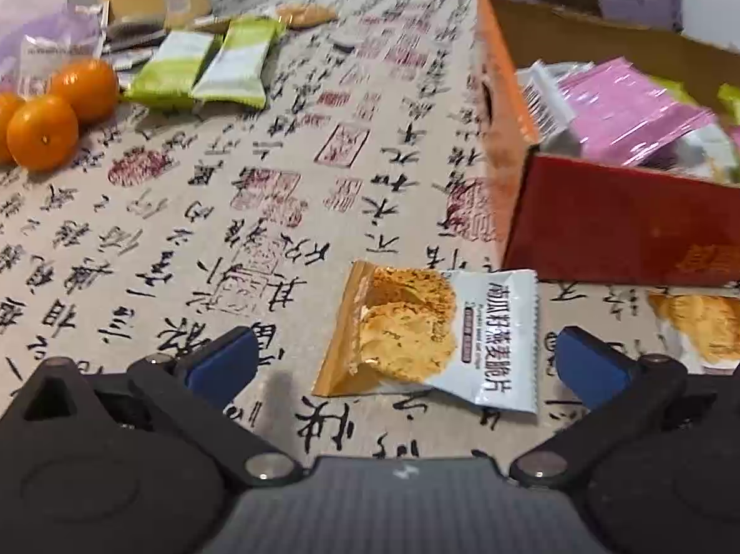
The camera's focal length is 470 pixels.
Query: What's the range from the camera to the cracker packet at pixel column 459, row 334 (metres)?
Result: 0.171
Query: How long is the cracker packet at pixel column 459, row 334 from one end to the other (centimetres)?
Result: 7.8
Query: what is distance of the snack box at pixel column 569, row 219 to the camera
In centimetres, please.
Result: 18.0
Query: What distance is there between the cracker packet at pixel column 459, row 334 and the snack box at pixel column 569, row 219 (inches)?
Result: 2.5
